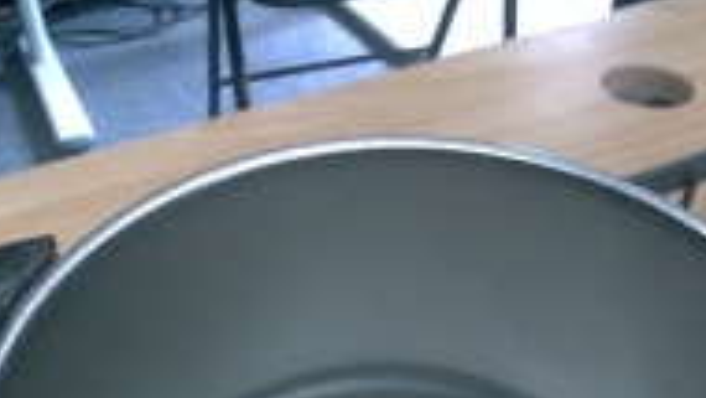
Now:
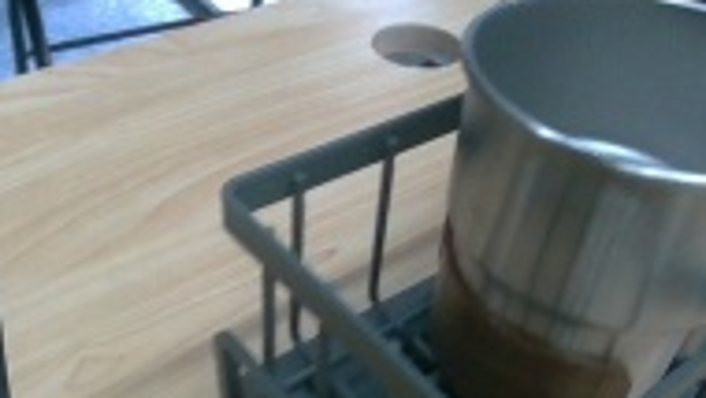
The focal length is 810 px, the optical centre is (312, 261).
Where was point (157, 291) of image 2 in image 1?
hidden
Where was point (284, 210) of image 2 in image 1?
hidden
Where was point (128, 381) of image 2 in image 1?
hidden
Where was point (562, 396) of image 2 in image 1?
out of view
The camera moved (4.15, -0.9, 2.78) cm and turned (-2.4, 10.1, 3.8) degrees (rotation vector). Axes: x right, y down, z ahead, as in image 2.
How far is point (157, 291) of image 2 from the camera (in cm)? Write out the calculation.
In image 1: hidden, so can't triangulate
Estimated depth ≈ 29.6 cm
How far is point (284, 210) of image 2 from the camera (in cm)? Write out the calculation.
In image 1: hidden, so can't triangulate
Estimated depth ≈ 33.4 cm
